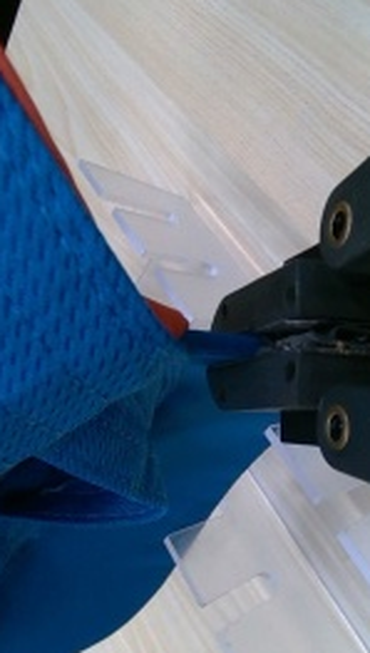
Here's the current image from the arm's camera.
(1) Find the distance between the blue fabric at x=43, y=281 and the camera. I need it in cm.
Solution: 6.7 centimetres
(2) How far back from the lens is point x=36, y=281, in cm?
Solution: 6.7 centimetres
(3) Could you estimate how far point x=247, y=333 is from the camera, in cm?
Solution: 9.7 centimetres
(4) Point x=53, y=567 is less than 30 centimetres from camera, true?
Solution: yes
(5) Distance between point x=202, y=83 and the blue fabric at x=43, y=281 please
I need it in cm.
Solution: 25.7 centimetres
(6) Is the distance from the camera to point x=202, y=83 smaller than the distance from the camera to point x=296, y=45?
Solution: no
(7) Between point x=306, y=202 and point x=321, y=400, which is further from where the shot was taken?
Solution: point x=306, y=202
